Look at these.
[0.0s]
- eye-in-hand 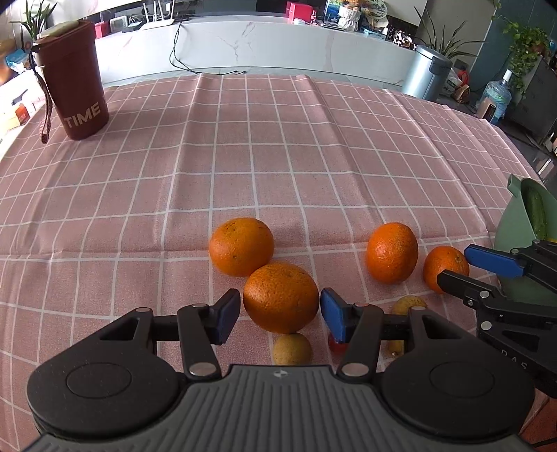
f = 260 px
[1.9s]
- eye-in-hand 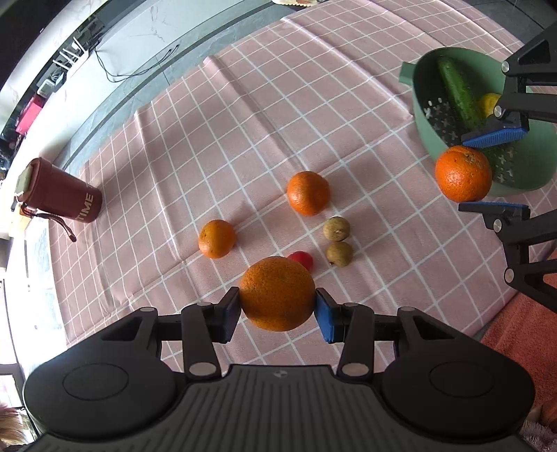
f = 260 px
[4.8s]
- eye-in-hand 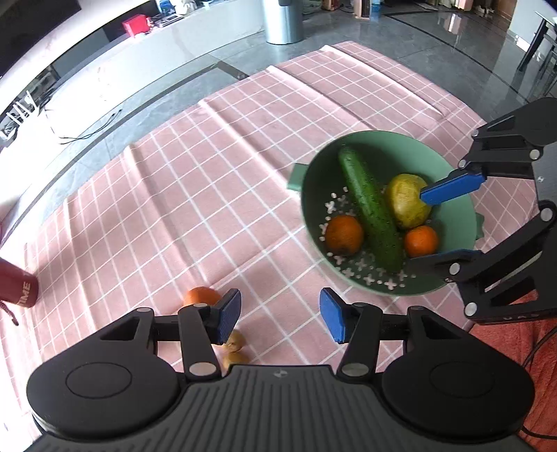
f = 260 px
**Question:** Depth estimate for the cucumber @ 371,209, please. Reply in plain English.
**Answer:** From where the picture was taken, the cucumber @ 371,209 is about 27.0 cm away.

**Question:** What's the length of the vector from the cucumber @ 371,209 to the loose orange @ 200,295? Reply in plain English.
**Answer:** The straight-line distance between the cucumber @ 371,209 and the loose orange @ 200,295 is 20.6 cm.

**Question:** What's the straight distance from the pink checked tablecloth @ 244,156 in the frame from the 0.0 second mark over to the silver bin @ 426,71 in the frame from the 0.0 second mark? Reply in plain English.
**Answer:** Taking depth into account, the pink checked tablecloth @ 244,156 in the frame from the 0.0 second mark and the silver bin @ 426,71 in the frame from the 0.0 second mark are 152.2 cm apart.

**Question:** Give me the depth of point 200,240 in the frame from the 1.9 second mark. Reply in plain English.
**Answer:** The distance from the camera to point 200,240 in the frame from the 1.9 second mark is 28.4 cm.

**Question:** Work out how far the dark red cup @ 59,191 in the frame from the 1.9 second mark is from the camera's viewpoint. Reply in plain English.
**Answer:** In camera coordinates, the dark red cup @ 59,191 in the frame from the 1.9 second mark has a depth of 30.2 cm.

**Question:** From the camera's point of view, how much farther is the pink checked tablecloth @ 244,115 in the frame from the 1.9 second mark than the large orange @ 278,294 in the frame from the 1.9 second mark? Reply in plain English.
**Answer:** The camera's distance to the pink checked tablecloth @ 244,115 in the frame from the 1.9 second mark is greater than its distance to the large orange @ 278,294 in the frame from the 1.9 second mark by 21.0 cm.

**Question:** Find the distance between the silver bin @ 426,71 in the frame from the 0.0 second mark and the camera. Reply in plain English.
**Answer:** The photo places the silver bin @ 426,71 in the frame from the 0.0 second mark at a depth of 112.9 cm.

